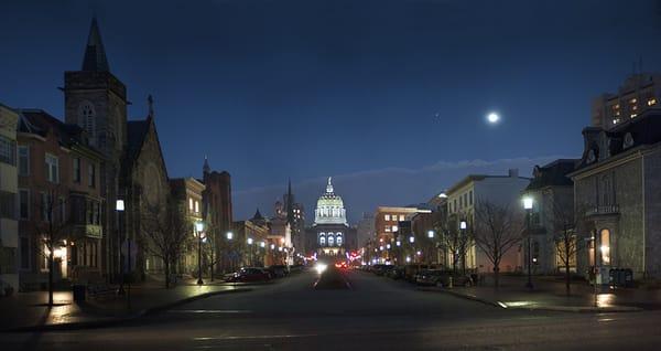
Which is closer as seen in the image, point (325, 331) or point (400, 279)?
point (325, 331)

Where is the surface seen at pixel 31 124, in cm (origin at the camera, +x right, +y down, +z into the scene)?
(-1958, -335, 4969)

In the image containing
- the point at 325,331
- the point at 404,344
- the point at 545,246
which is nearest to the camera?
the point at 404,344

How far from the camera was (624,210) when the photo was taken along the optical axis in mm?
51562

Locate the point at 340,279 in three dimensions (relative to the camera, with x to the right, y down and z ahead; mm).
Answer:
(849, 8449, 61594)

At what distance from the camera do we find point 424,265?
219ft

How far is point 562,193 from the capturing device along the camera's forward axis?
68938 mm

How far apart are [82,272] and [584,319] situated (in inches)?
1645

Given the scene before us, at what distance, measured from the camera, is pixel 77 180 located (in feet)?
185

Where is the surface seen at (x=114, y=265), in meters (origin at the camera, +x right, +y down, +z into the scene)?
(-18.52, 7.68, 64.94)

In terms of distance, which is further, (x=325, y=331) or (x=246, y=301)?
(x=246, y=301)

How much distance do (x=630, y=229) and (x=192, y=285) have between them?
32587 mm

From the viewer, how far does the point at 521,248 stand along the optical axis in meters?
79.4

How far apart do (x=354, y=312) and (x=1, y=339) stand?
1298 centimetres

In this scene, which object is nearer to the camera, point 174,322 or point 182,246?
point 174,322

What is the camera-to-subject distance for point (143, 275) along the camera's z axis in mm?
70000

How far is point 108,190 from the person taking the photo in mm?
65312

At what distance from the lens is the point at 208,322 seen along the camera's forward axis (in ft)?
82.2

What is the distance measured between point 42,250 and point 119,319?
2435cm

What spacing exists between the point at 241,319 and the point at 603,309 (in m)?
13.3

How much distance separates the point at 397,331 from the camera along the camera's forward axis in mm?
20734

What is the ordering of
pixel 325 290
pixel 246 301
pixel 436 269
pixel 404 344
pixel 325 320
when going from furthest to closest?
pixel 436 269
pixel 325 290
pixel 246 301
pixel 325 320
pixel 404 344

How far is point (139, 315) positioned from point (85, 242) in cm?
3151
